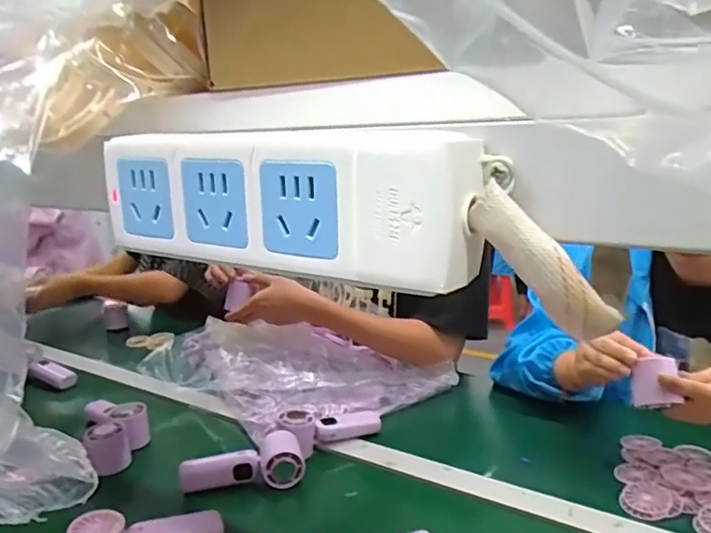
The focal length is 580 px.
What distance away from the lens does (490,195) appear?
17.6 centimetres

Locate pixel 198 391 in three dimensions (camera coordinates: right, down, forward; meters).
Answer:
(-0.272, 0.216, 0.998)

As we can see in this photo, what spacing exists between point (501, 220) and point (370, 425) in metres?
0.710

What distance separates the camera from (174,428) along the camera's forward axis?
1.030m

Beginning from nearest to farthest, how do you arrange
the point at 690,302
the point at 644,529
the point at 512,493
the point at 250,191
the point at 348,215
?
1. the point at 348,215
2. the point at 250,191
3. the point at 644,529
4. the point at 512,493
5. the point at 690,302

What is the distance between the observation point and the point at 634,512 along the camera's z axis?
0.663m

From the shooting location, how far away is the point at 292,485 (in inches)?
29.63

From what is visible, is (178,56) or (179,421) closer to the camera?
(178,56)

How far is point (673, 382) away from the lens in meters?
0.653

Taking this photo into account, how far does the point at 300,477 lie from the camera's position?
755 millimetres

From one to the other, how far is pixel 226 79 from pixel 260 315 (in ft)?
2.642

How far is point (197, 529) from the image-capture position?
24.80 inches

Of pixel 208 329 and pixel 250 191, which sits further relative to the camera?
pixel 208 329

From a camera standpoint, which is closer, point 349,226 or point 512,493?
point 349,226

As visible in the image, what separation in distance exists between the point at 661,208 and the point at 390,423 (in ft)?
2.438

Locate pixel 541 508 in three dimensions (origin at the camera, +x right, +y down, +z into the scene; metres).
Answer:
(0.222, 0.288, 0.687)

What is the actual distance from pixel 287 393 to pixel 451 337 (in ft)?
0.971

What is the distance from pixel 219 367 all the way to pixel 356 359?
0.241 metres

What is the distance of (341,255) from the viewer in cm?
20.0

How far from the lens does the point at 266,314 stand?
104.0 cm

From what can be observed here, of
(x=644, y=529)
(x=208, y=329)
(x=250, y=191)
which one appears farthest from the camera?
(x=208, y=329)

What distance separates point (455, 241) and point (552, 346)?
0.792 m

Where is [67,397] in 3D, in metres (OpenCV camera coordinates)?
(-0.515, 0.235, 1.033)
